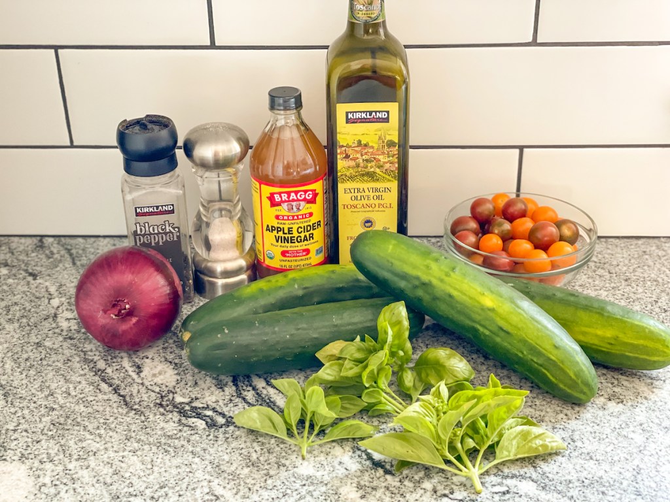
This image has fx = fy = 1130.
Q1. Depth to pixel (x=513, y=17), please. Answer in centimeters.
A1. 107.9cm

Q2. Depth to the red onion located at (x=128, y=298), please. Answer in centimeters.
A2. 99.4cm

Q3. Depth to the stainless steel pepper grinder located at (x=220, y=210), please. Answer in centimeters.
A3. 108.6cm

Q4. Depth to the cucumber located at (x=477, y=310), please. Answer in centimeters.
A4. 95.3cm

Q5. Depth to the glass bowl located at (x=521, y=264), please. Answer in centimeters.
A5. 104.6cm

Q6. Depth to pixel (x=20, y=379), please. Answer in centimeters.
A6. 98.3cm

